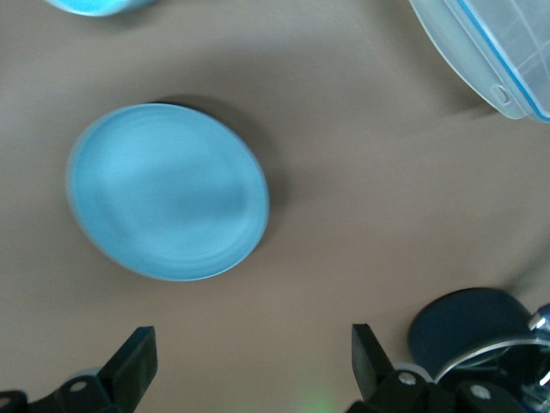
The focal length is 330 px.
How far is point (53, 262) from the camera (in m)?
0.405
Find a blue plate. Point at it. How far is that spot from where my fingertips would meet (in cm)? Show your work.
Where the fingertips would meet: at (255, 329), depth ≈ 16.4 cm
Blue plate: at (167, 188), depth ≈ 35.9 cm
Forward = object depth - fingertip depth = 35.9 - 16.4 = 19.5 cm
Right of the fingertips ≈ -10.8 cm
Down from the fingertips ≈ -8.0 cm
Distance = sqrt(forward^2 + right^2 + down^2) = sqrt(19.5^2 + (-10.8)^2 + (-8.0)^2) = 23.7 cm
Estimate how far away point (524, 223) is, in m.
0.377
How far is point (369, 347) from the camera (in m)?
0.125
